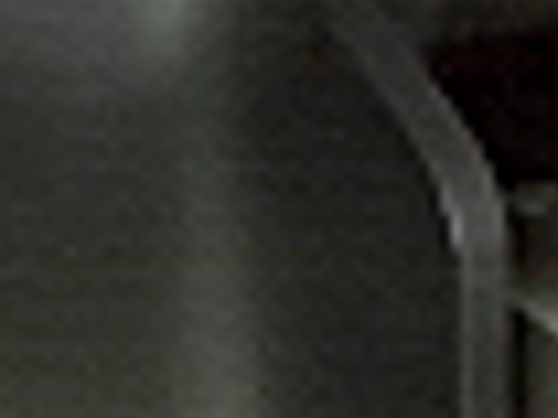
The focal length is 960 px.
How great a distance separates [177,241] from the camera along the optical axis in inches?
6.40

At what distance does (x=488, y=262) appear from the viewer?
0.143 meters

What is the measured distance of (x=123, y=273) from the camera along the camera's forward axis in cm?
16.1

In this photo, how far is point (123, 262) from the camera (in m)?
0.161

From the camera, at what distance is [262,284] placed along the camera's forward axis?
0.535ft

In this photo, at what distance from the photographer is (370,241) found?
5.96 inches

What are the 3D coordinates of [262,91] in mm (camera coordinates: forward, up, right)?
(157, 19, -2)

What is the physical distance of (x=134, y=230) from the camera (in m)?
0.160

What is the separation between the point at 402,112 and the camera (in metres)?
0.146

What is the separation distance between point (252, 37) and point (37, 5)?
0.108ft

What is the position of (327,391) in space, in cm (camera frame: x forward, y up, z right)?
(16.3, -3.1, 0.8)

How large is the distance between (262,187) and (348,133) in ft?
0.059

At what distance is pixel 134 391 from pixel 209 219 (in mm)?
32

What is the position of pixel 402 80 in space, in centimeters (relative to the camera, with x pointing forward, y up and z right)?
(15.1, 2.0, 1.9)

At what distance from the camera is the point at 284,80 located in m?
0.156

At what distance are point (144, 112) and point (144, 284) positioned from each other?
0.093 ft
